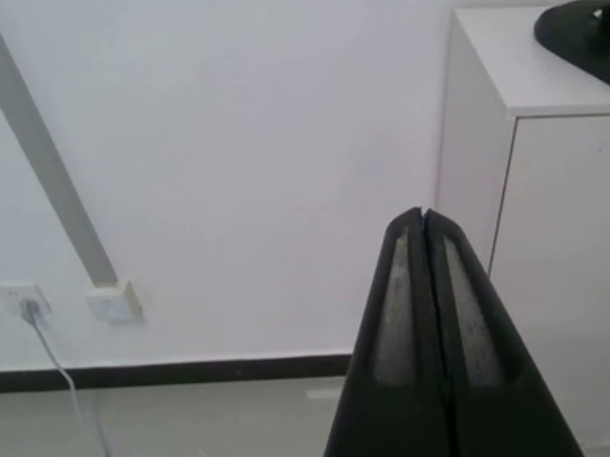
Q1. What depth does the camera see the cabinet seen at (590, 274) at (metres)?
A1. about 0.575 m

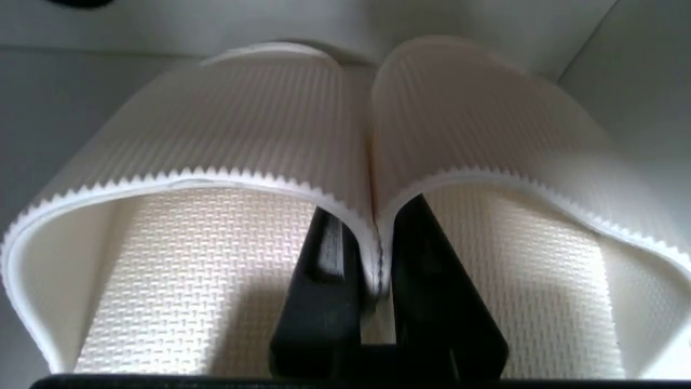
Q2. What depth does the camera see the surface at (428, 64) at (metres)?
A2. about 0.138 m

